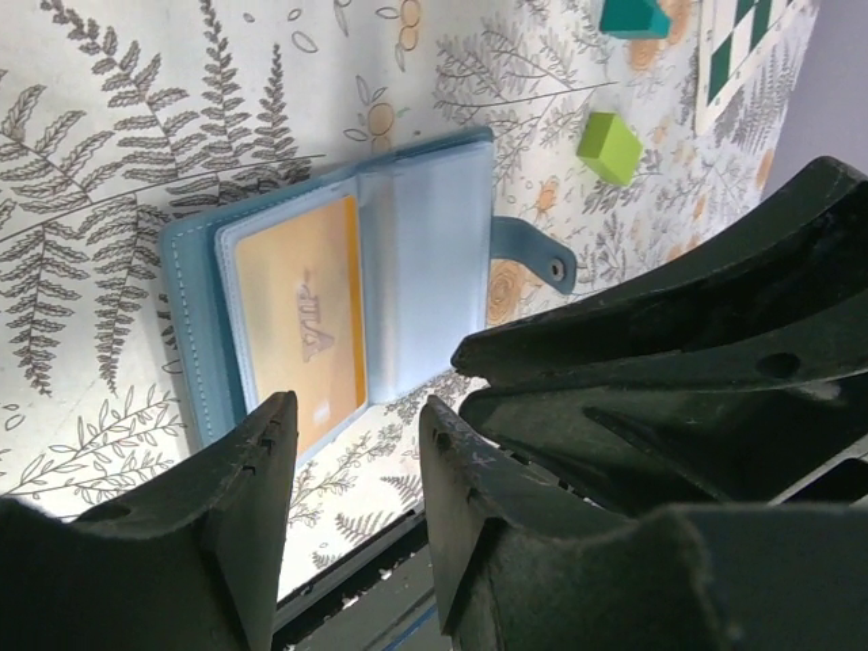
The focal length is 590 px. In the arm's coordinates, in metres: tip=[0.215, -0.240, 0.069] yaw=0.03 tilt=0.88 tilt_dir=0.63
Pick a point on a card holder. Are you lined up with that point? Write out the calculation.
Card holder: at (266, 278)
Going straight down, the gripper lands at: (252, 349)
Offset right in the image: about 0.008 m
Offset up in the image: about 0.021 m
Image right, in the arm's axes = (cos(yaw), sin(yaw)) = (cos(0.03), sin(0.03)) = (1.000, 0.030)
Image up, in the arm's axes = (-sin(yaw), cos(yaw)) = (-0.030, 1.000)
Move = offset right * image right + offset up * image up = 0.008 * (1.000, 0.030) + 0.021 * (-0.030, 1.000) = (0.007, 0.021) m
Target = tip + move = (0.215, -0.240) + (0.007, 0.021) = (0.222, -0.219) m
Length of the move = sqrt(0.007^2 + 0.021^2) = 0.022 m
Lined up (within 0.02 m)? 0.022 >= 0.02, so no
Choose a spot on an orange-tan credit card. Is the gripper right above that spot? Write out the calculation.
Orange-tan credit card: at (299, 258)
Going straight down, the gripper lands at: (252, 349)
Offset right in the image: about 0.021 m
Offset up in the image: about 0.024 m
Image right, in the arm's axes = (cos(yaw), sin(yaw)) = (cos(0.03), sin(0.03)) = (1.000, 0.030)
Image up, in the arm's axes = (-sin(yaw), cos(yaw)) = (-0.030, 1.000)
Move = offset right * image right + offset up * image up = 0.021 * (1.000, 0.030) + 0.024 * (-0.030, 1.000) = (0.020, 0.025) m
Target = tip + move = (0.215, -0.240) + (0.020, 0.025) = (0.235, -0.215) m
Length of the move = sqrt(0.020^2 + 0.025^2) = 0.032 m
Lined up (within 0.02 m)? 0.032 >= 0.02, so no
